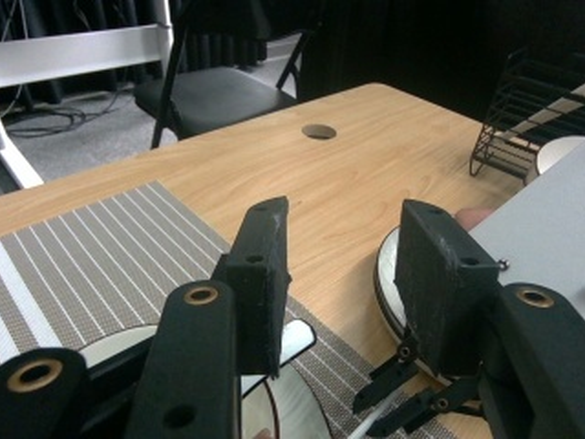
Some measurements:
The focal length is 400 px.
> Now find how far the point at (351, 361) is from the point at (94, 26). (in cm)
206.6
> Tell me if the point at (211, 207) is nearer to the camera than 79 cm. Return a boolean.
true
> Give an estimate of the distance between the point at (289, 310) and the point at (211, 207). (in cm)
15.3
